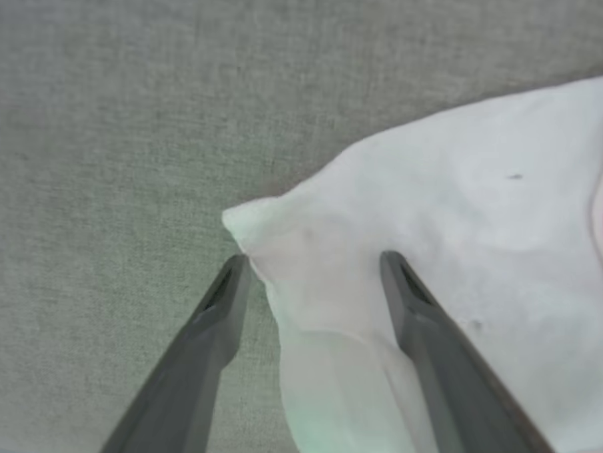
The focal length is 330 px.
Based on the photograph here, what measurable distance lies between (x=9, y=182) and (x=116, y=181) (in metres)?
0.04

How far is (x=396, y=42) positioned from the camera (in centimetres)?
8.5

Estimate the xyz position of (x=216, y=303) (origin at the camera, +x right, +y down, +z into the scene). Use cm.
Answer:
(-2.1, 1.9, 8.2)

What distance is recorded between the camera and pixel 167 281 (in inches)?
4.73

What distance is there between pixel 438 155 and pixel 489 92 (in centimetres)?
2.2

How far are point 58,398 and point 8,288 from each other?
5.9 centimetres

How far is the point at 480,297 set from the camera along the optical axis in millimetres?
104

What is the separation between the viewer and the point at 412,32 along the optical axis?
83 millimetres

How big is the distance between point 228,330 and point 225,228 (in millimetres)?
38

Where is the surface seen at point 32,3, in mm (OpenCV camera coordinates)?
(-77, -64, 90)

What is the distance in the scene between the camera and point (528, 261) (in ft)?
0.33

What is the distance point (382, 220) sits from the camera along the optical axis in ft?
0.33

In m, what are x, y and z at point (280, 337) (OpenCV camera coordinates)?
(-0.008, 0.041, 0.124)

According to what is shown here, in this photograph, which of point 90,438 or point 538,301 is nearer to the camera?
point 538,301

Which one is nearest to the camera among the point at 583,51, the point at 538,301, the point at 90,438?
the point at 583,51

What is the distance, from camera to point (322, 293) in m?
0.11

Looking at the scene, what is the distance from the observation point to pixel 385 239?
0.339 feet

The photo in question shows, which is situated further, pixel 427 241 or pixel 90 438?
pixel 90 438

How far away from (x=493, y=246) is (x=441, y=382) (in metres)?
0.05

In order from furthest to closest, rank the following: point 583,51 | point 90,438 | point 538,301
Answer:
point 90,438
point 538,301
point 583,51

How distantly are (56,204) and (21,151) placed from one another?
19 millimetres

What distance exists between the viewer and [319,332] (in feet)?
0.38

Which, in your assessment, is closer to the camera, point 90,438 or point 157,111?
point 157,111
